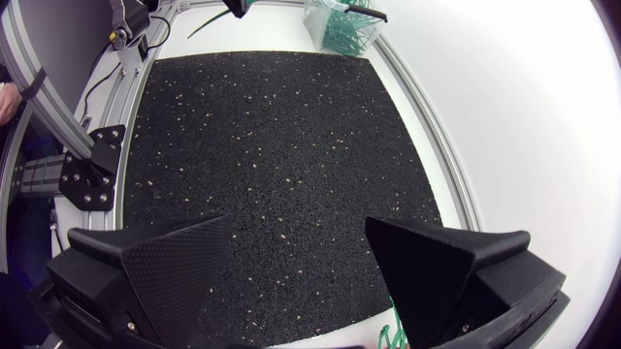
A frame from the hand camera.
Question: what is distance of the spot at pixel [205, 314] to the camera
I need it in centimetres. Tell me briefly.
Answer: It's roughly 23.5 centimeters from the lens.

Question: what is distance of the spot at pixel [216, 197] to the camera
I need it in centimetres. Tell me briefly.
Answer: It's roughly 31.8 centimeters from the lens.

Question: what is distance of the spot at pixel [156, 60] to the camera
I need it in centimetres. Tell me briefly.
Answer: It's roughly 41.7 centimeters from the lens.

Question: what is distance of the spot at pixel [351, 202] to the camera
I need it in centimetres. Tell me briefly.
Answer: It's roughly 36.4 centimeters from the lens.

